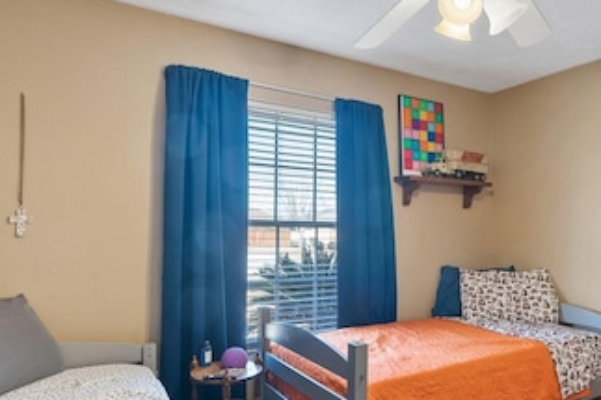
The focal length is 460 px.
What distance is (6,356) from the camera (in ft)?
6.10

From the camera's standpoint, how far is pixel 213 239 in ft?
8.29

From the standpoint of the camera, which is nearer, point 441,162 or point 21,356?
point 21,356

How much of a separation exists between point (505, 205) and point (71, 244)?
9.47ft

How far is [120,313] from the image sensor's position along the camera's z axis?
2.44 meters

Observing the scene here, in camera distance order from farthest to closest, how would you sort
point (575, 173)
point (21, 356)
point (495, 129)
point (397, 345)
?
point (495, 129) > point (575, 173) > point (397, 345) > point (21, 356)

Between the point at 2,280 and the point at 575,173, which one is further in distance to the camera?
the point at 575,173

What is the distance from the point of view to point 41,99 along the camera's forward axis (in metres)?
2.39

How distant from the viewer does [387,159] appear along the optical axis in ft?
10.4

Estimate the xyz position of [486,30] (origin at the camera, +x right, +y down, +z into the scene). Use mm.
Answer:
(1067, -943, 2556)

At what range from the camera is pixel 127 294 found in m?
2.47

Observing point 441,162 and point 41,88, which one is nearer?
point 41,88

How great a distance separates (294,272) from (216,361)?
733mm

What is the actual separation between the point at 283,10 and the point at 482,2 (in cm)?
120

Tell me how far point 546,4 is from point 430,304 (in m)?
2.06

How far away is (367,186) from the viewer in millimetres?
3033

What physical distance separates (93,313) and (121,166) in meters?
0.74

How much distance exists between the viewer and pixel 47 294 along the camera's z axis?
232 centimetres

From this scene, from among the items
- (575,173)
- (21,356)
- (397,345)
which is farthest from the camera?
(575,173)

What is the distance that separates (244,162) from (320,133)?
620mm

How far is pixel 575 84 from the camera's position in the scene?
295 centimetres

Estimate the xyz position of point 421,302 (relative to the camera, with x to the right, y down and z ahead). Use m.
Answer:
(0.91, 0.76, 3.24)

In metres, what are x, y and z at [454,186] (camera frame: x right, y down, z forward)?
(1.22, -0.09, 3.46)
